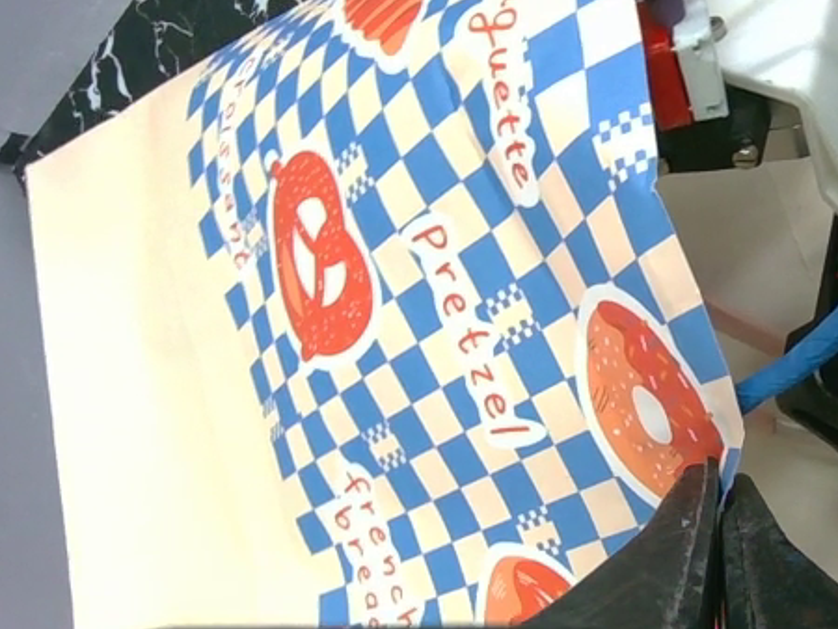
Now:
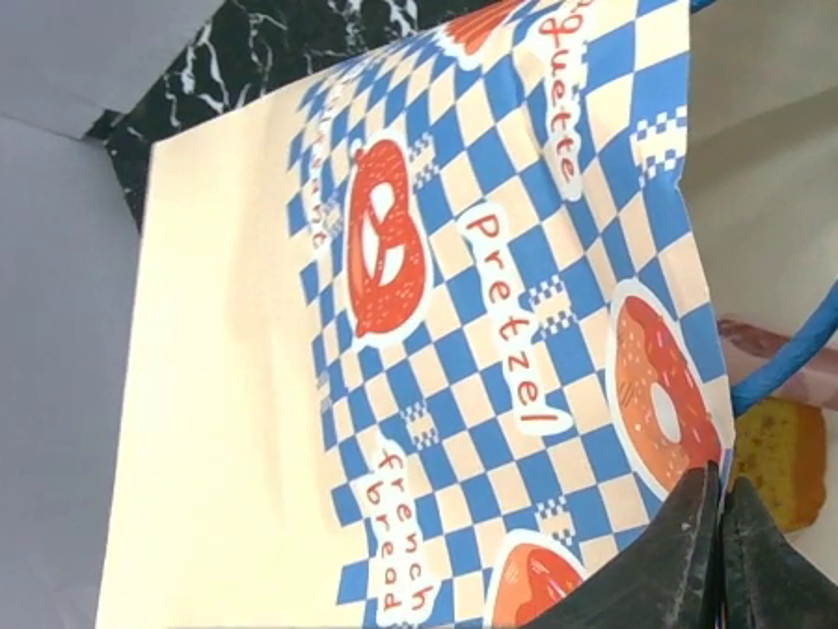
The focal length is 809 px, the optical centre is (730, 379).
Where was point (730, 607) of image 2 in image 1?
on the gripper
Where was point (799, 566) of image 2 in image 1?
on the gripper
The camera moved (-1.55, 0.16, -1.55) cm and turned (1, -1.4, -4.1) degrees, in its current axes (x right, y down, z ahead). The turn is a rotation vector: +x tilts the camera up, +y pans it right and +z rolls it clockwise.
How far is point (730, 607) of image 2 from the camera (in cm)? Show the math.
Match in image 1: it moves with the camera, so can't triangulate
Depth: about 8.2 cm
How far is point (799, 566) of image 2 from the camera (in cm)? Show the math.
Match in image 1: it moves with the camera, so can't triangulate
Depth: about 9.5 cm
